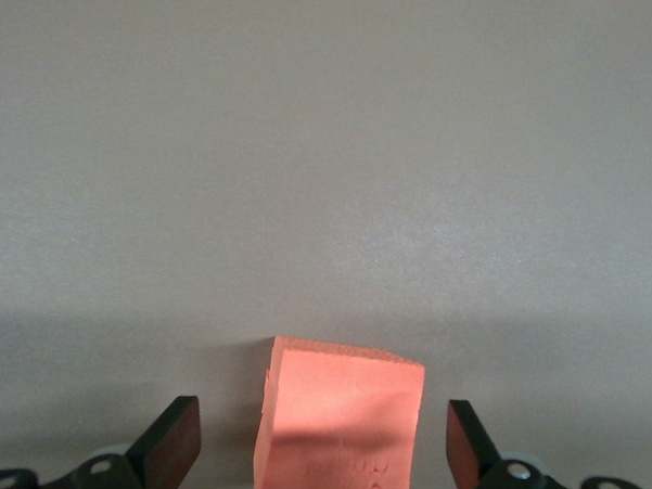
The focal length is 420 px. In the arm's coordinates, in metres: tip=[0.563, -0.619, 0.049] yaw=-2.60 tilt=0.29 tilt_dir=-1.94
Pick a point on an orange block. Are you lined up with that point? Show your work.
Orange block: at (341, 406)
Where the gripper would land: (324, 423)
Gap right in the picture ~ 0.005 m
Gap up in the picture ~ 0.009 m
Picture right, in the arm's axes = (cos(yaw), sin(yaw)) = (cos(-2.60), sin(-2.60)) = (-0.857, -0.516)
Picture up, in the arm's axes = (-sin(yaw), cos(yaw)) = (0.516, -0.857)
Move = gap right * picture right + gap up * picture up = 0.005 * (-0.857, -0.516) + 0.009 * (0.516, -0.857) = (0.000, -0.010) m
Goal = tip + move = (0.563, -0.619) + (0.000, -0.010) = (0.563, -0.629) m
Distance to move = sqrt(0.000**2 + (-0.010)**2) = 0.010 m
Lined up (within 0.02 m)? 0.010 < 0.02, so yes
